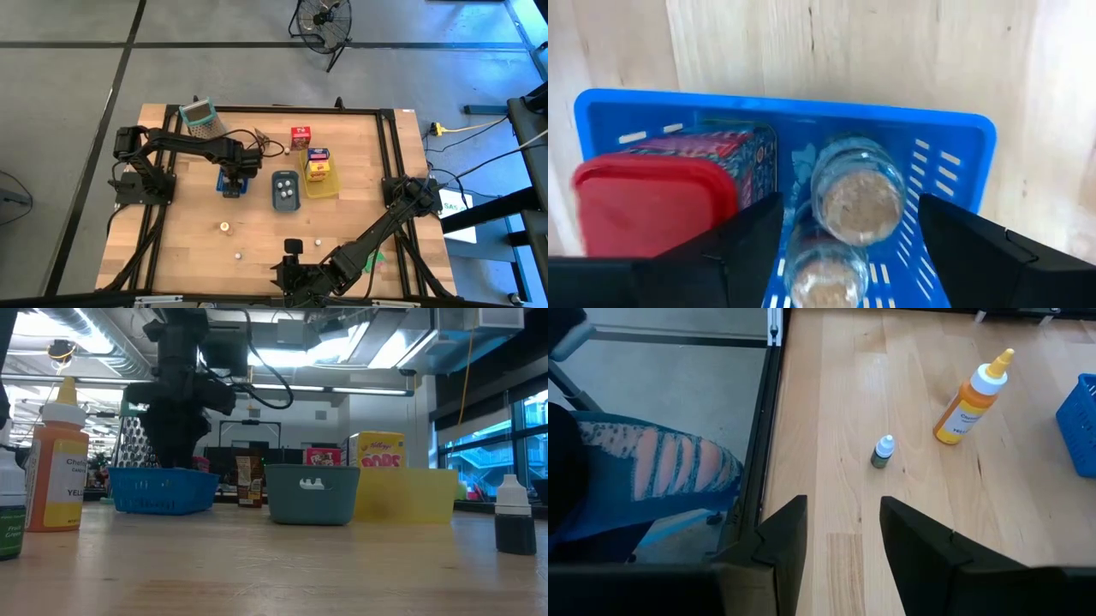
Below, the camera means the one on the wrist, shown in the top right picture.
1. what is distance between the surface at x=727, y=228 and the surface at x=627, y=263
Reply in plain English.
The distance is about 3.9 cm.
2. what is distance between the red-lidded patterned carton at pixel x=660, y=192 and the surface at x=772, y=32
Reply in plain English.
The distance is about 10.2 cm.
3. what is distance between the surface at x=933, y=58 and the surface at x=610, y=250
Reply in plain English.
The distance is about 15.9 cm.
